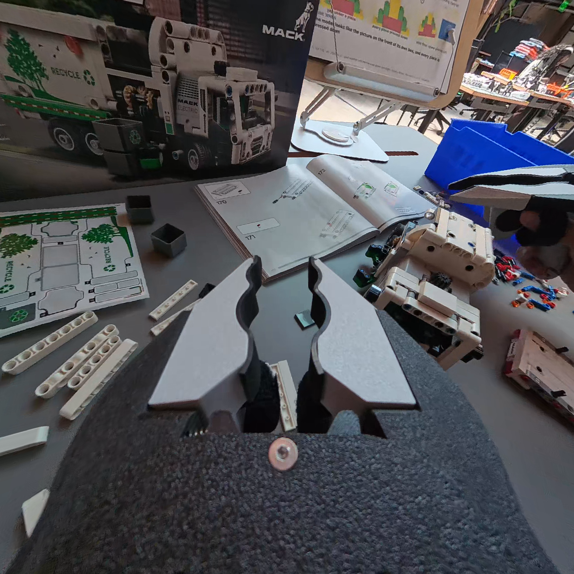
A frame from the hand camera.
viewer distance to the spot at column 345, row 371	2.8 inches
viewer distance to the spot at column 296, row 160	17.1 inches
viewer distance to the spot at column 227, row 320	3.5 inches
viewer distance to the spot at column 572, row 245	9.8 inches
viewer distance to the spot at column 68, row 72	8.0 inches
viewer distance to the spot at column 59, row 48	7.5 inches
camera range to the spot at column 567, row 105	134.3 inches
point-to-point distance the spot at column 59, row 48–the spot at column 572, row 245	19.7 inches
